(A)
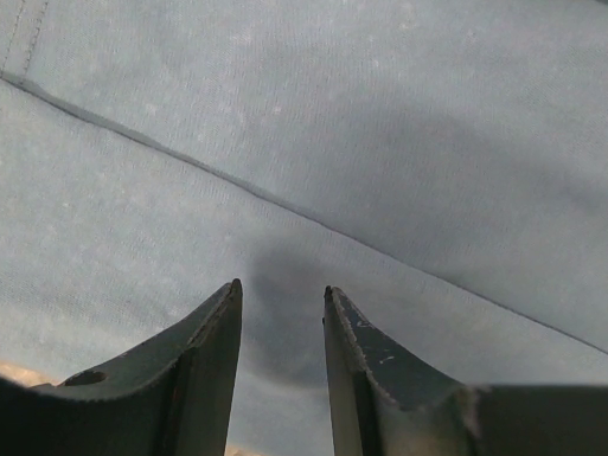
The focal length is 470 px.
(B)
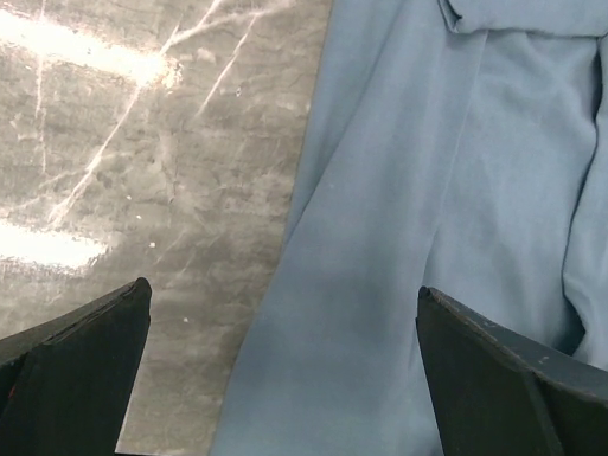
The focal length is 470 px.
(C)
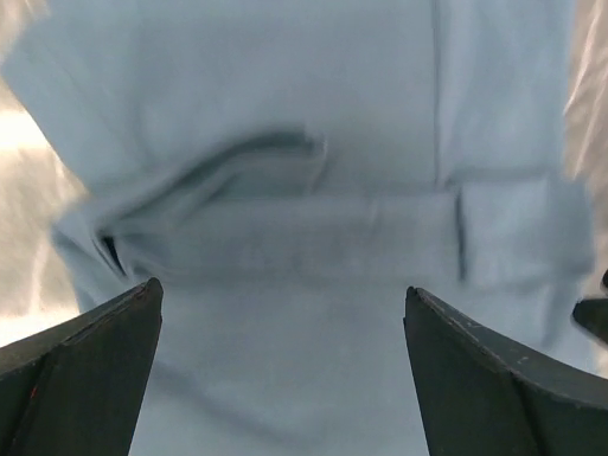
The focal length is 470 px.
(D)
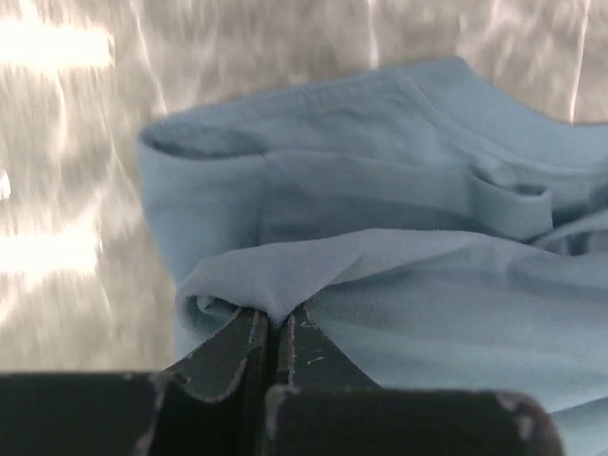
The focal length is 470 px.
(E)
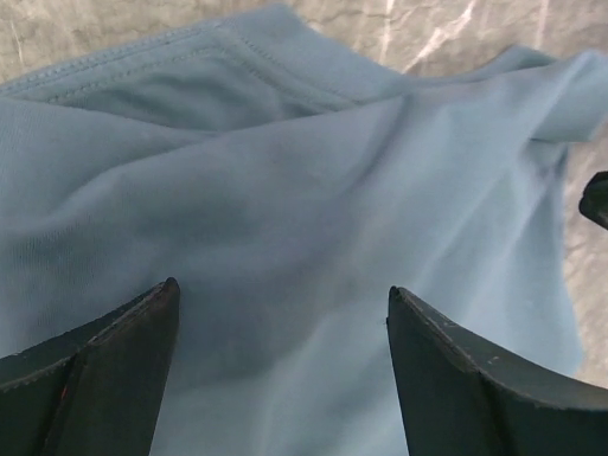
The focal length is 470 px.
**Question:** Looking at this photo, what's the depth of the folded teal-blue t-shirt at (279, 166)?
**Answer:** 6.6in, roughly.

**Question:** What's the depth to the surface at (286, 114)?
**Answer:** 7.4in from the camera.

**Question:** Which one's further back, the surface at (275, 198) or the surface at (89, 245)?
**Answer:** The surface at (275, 198) is the more distant one.

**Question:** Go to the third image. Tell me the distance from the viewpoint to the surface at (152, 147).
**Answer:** Roughly 8.8in.

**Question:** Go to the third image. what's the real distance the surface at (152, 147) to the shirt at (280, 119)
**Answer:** roughly 2.6in

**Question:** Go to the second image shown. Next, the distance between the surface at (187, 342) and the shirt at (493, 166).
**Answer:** That's roughly 8.2in.

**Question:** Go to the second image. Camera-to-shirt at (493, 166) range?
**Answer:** 11.2in, roughly.

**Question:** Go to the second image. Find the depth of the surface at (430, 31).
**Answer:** It's 10.3in away.

